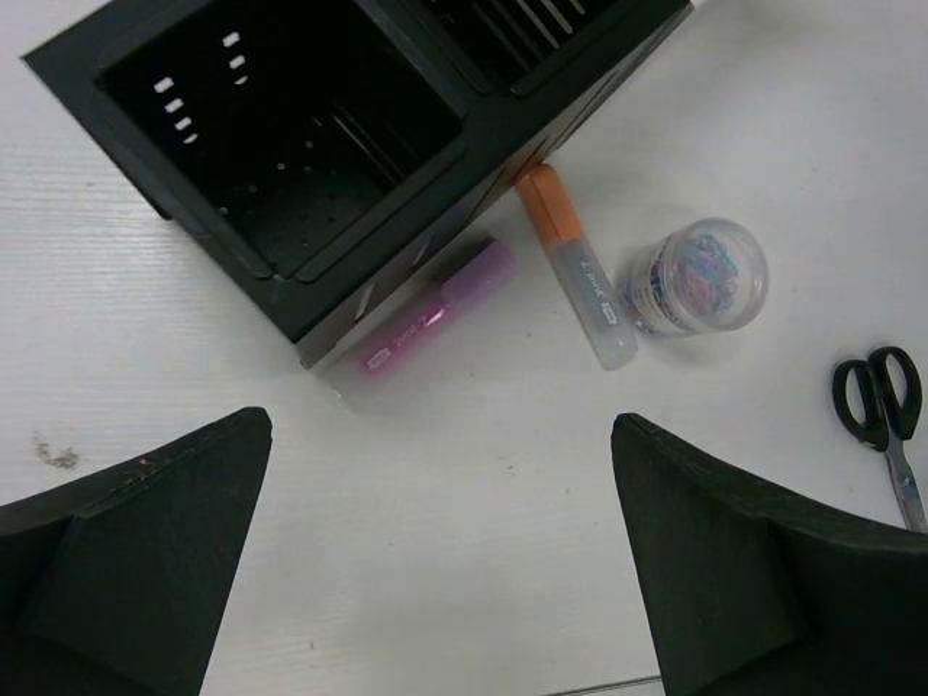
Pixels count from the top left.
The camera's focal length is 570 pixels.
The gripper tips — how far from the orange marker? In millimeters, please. 188 millimeters
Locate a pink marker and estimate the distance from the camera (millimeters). (435, 312), 288 millimeters
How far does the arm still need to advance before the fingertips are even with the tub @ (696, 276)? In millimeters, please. 137 millimeters
